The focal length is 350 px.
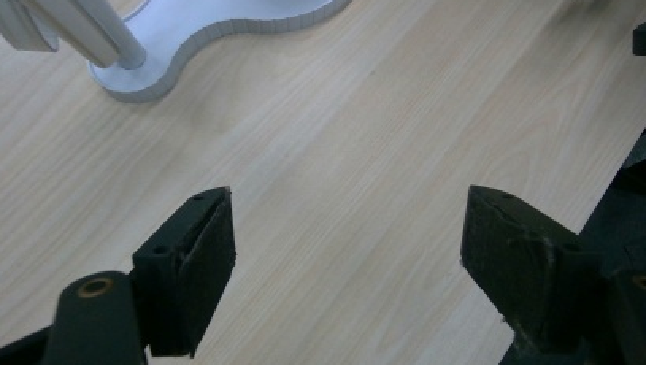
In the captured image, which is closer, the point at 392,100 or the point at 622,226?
the point at 392,100

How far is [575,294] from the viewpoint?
0.07 m

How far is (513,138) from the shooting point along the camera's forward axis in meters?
0.26

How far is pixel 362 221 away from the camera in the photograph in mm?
235

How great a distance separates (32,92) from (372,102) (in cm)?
24.1

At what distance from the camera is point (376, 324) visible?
0.22m

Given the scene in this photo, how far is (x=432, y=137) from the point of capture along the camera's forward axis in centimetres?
25.1

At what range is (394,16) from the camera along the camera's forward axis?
0.887 ft

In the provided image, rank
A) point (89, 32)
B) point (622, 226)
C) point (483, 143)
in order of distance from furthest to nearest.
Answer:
1. point (622, 226)
2. point (483, 143)
3. point (89, 32)

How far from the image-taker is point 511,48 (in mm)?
272

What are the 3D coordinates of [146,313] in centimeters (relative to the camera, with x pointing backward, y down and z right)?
(-6.8, 2.6, -3.5)

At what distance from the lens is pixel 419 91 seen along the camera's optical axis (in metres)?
0.26

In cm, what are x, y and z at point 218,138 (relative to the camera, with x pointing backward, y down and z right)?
(-24.0, -3.0, -7.3)

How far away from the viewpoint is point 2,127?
0.23 metres

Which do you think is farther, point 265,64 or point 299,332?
point 265,64

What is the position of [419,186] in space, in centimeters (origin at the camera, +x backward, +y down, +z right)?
(-24.3, 0.3, 6.8)

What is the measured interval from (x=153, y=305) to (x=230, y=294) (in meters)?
0.16

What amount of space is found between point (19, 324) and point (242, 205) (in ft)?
0.50

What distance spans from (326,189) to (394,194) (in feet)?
0.16

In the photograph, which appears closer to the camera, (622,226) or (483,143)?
(483,143)

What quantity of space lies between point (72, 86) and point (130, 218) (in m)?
0.11

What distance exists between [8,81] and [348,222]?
0.848 feet

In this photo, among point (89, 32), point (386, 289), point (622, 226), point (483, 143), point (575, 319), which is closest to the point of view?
point (575, 319)
